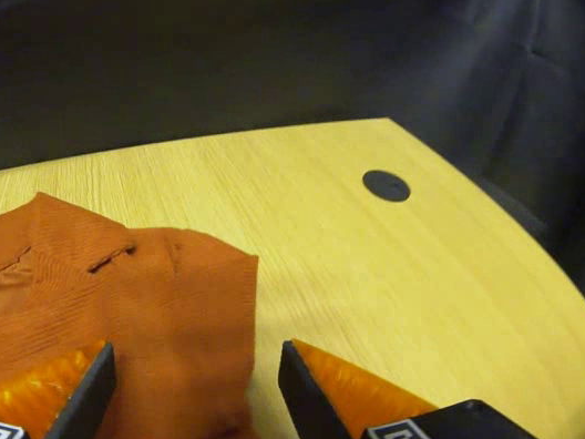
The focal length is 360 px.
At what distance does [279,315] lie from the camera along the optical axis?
0.222 m

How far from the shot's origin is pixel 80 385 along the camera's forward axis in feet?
0.316

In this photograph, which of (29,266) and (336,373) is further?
(29,266)

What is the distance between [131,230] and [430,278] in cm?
24.3

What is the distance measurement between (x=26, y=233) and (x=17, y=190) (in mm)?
69

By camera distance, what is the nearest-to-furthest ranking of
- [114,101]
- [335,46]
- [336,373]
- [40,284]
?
1. [336,373]
2. [40,284]
3. [114,101]
4. [335,46]

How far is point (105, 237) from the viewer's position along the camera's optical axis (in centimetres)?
23.0

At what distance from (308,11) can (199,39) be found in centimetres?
11.0

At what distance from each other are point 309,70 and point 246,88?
0.072 metres

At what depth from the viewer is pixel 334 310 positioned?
0.766 feet

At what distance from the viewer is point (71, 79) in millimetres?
222

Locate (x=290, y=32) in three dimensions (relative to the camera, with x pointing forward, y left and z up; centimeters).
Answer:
(29.1, -0.8, 19.6)

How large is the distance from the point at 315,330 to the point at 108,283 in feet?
0.460

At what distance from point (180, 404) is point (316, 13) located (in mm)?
367

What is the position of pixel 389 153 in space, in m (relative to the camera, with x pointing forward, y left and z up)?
(0.413, -0.120, 0.087)

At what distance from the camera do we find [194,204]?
0.927ft

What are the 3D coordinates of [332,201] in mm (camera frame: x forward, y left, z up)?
(321, -37, 18)

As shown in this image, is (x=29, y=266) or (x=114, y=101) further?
(x=114, y=101)

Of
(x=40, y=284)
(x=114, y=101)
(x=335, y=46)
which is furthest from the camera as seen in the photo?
(x=335, y=46)

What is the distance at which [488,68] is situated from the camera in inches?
18.17

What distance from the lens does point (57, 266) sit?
0.201 m

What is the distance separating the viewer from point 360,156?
0.391m
